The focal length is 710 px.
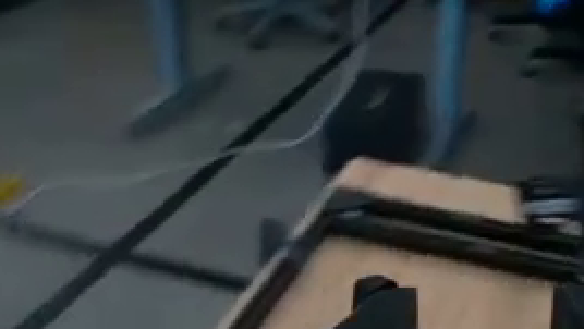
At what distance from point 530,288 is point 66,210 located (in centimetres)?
203.2

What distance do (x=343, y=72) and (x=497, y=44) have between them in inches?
33.55

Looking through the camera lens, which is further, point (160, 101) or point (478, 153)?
point (160, 101)

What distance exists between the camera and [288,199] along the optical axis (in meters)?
2.50

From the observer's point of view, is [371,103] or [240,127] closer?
[371,103]

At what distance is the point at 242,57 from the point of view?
12.003 feet

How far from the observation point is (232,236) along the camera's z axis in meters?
2.34

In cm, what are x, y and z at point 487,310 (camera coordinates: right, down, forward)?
(20.5, 15.4, 71.7)

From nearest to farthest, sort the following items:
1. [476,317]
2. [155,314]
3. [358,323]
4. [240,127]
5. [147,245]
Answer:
1. [358,323]
2. [476,317]
3. [155,314]
4. [147,245]
5. [240,127]

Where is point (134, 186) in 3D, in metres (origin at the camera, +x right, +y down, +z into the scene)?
(-0.538, 0.081, 2.639)

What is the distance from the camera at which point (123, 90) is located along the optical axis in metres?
3.37

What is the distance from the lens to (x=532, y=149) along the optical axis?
2635 mm

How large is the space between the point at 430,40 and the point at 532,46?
0.55m

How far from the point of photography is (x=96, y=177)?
2.70 meters

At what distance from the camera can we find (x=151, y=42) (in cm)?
389.5

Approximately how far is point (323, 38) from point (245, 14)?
637 millimetres

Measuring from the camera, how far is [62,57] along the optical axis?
3.73 metres

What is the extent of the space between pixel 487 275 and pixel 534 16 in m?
3.24

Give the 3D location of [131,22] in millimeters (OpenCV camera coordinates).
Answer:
(-844, -768, 4139)

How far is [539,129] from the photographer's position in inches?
109.35

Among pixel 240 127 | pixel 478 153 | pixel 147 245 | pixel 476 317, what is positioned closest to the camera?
pixel 476 317

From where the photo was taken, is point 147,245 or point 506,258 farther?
point 147,245

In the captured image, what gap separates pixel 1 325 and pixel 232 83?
165.5cm
